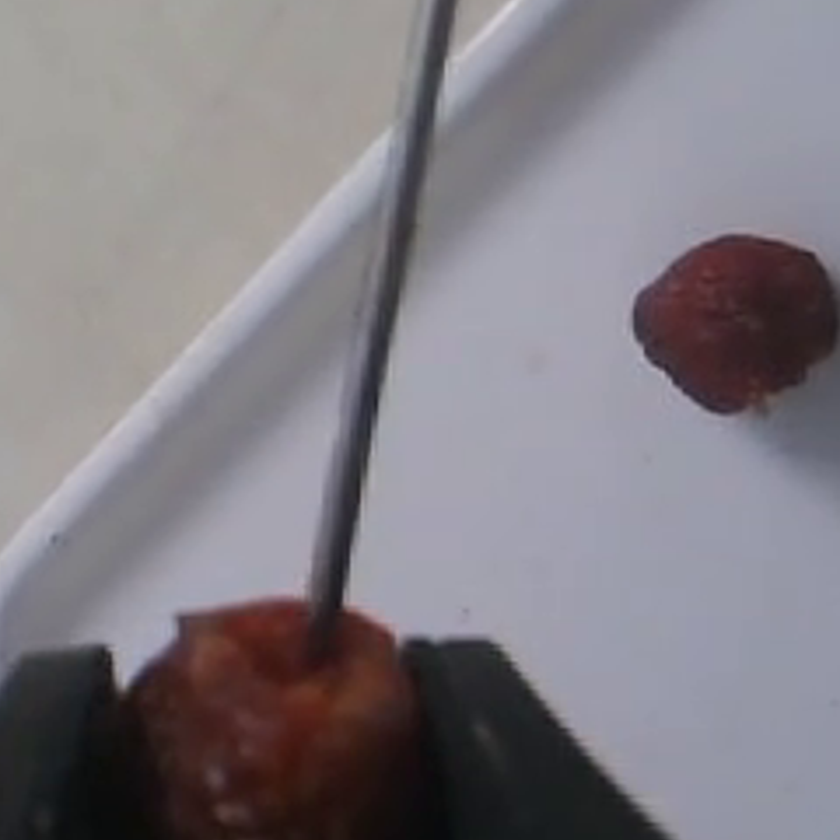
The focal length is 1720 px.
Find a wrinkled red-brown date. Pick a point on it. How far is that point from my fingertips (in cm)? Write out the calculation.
Where the fingertips would meet: at (255, 772), depth ≈ 12.0 cm
Wrinkled red-brown date: at (274, 831), depth ≈ 9.9 cm
Forward = object depth - fingertip depth = 9.9 - 12.0 = -2.1 cm
Right of the fingertips ≈ 0.1 cm
Down from the fingertips ≈ -0.2 cm
Straight-line distance = √(forward² + right² + down²) = √((-2.1)² + 0.1² + (-0.2)²) = 2.1 cm
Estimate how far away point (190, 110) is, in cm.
29.7
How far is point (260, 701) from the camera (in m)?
0.104
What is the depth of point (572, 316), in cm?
27.7
